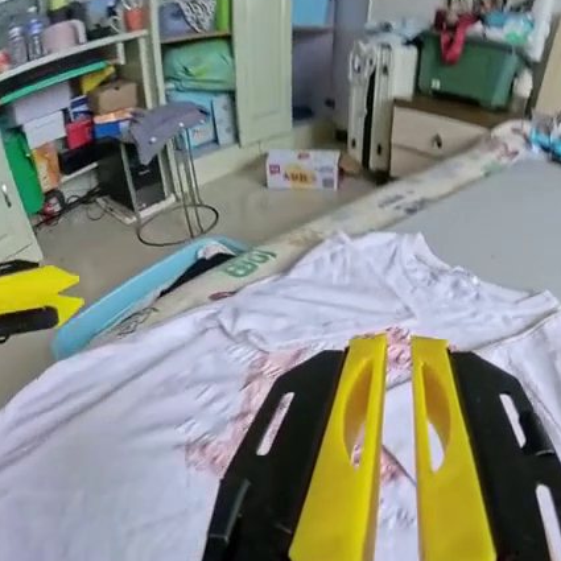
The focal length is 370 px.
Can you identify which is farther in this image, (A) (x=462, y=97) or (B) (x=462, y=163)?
(A) (x=462, y=97)

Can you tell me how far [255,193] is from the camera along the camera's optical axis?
2.279m

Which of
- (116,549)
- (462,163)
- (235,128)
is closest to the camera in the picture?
(116,549)

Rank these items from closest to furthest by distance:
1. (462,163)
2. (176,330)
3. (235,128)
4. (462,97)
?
(176,330) < (462,163) < (462,97) < (235,128)

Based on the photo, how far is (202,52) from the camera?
2.127 meters

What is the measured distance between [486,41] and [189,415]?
2.088m

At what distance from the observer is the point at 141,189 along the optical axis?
83.45 inches

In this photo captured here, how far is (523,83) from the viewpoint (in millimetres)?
1576

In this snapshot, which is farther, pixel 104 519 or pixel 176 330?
pixel 176 330

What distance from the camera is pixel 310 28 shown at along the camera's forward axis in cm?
246.6

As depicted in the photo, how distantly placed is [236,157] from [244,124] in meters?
0.228

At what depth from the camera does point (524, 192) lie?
860 mm

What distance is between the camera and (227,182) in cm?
246.3

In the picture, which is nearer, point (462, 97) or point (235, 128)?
point (462, 97)

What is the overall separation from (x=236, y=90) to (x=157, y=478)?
245.0 cm

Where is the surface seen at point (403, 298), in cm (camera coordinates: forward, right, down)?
(51.7, 17.6, 2.5)

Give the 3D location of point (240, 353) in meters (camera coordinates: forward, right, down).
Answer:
(0.464, -0.051, 0.088)

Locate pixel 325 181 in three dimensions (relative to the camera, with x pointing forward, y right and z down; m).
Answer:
(2.200, 0.247, -0.590)

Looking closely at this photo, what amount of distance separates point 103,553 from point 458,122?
1994mm

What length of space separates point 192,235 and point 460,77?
163.3 centimetres

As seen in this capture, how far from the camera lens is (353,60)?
1.963m

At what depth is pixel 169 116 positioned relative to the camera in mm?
1640

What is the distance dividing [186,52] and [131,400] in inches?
90.86
